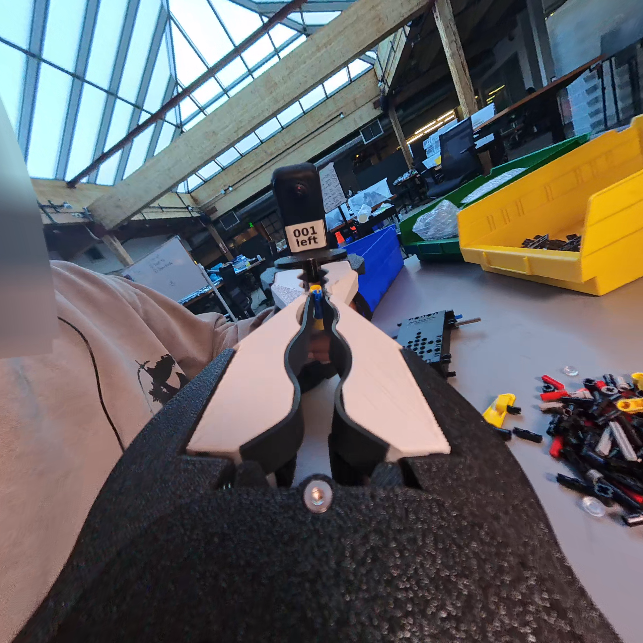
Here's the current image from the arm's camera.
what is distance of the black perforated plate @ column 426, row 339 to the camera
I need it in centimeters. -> ~30.6 cm.
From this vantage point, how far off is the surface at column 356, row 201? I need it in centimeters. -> ~285.2 cm.
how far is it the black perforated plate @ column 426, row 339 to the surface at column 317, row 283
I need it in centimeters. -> ~14.6 cm.
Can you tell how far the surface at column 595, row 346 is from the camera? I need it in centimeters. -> ~22.0 cm.
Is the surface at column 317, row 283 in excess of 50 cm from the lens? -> No.
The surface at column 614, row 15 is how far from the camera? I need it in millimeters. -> ~3331 mm.
